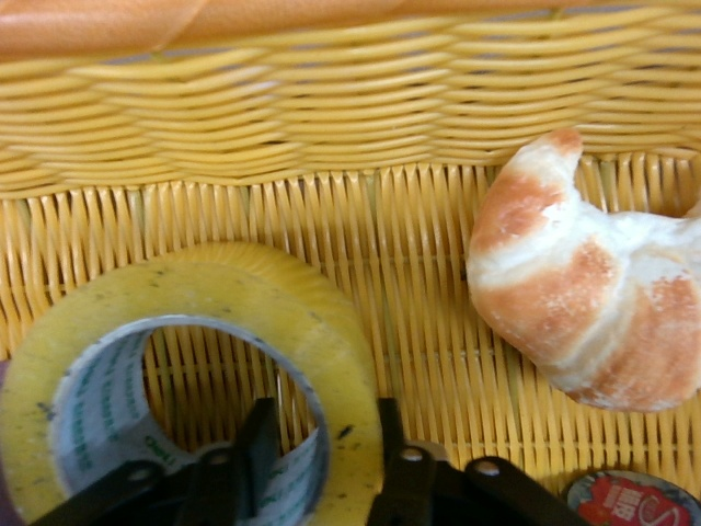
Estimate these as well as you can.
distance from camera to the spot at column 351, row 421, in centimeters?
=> 11.9 cm.
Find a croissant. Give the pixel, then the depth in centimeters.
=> column 581, row 297, 11.8 cm
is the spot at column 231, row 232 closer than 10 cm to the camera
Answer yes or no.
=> No.
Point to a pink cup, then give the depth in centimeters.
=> Not found.
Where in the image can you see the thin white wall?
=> Not visible.
